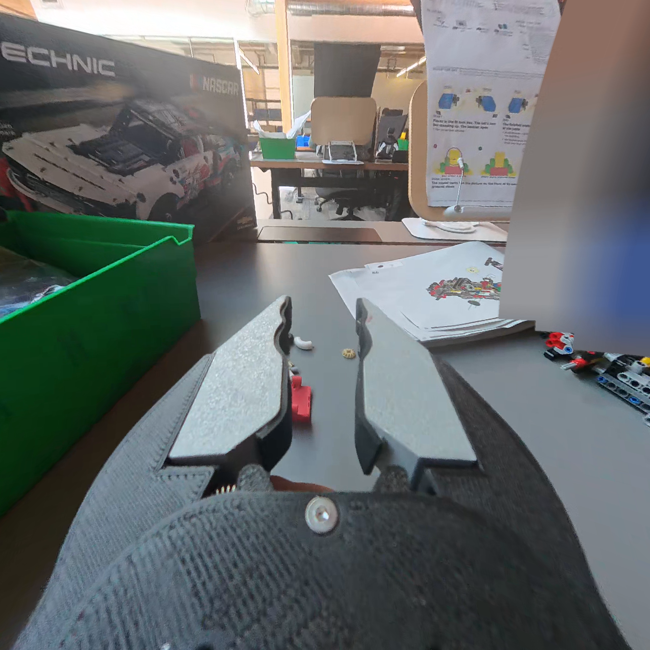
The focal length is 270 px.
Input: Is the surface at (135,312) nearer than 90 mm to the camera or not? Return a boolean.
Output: False
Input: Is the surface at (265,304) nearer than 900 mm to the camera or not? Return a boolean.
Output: True
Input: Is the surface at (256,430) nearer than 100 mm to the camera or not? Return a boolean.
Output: True
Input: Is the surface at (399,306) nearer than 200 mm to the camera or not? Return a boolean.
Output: False
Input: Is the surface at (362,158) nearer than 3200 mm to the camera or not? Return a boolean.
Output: True
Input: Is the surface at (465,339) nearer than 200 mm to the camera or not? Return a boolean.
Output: False
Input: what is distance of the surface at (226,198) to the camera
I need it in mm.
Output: 522 mm
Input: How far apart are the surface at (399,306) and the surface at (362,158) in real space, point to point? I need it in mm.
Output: 1671 mm
